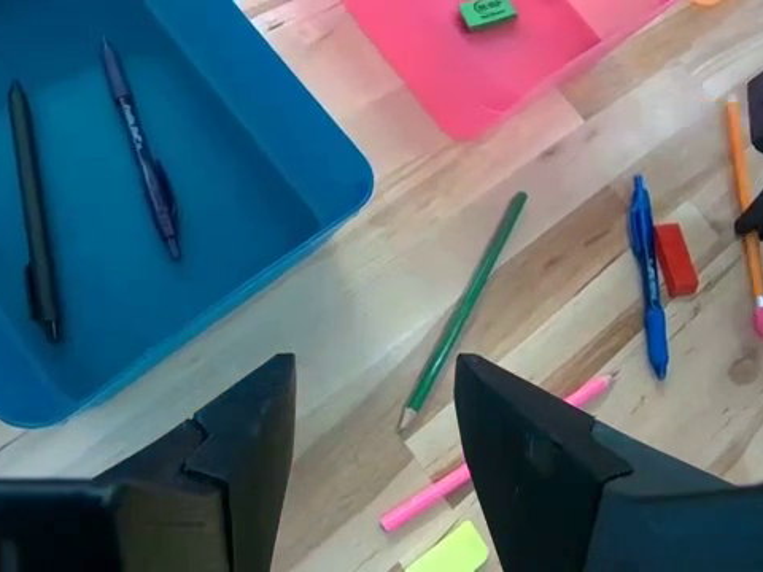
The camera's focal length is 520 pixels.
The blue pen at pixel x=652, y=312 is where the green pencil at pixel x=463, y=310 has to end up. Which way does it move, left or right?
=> right
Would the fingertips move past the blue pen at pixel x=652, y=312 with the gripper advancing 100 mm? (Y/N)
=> N
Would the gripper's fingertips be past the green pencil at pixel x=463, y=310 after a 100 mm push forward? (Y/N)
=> N
